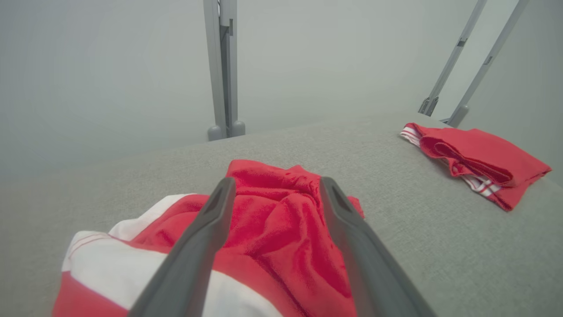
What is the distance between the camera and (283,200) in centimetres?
14.8

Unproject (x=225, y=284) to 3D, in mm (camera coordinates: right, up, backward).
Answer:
(-29, -60, -113)

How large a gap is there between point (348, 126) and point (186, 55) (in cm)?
38.9

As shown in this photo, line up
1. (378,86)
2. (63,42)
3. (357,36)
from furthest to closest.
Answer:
(378,86)
(357,36)
(63,42)

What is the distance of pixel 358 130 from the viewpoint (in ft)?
1.337

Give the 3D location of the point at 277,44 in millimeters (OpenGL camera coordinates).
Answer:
(-7, 326, -559)

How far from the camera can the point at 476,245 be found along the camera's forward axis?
22.0 centimetres

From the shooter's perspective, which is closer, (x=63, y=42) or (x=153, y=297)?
(x=153, y=297)

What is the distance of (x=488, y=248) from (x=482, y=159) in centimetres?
14.2

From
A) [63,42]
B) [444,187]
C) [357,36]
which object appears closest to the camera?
[444,187]

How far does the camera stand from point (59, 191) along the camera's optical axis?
0.778ft

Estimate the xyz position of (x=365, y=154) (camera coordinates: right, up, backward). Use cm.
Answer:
(13.1, 2.2, -33.4)

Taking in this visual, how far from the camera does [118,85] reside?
45.2 cm

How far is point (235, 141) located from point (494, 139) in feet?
1.462

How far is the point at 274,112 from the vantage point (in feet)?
2.266

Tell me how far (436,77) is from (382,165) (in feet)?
3.089

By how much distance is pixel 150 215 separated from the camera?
191 millimetres

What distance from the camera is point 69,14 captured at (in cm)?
35.2

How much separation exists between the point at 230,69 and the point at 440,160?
1.635 ft

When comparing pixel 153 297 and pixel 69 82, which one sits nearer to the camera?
pixel 153 297

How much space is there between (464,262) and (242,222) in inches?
8.63

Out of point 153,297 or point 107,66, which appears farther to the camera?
point 107,66

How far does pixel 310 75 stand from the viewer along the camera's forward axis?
66.3 centimetres
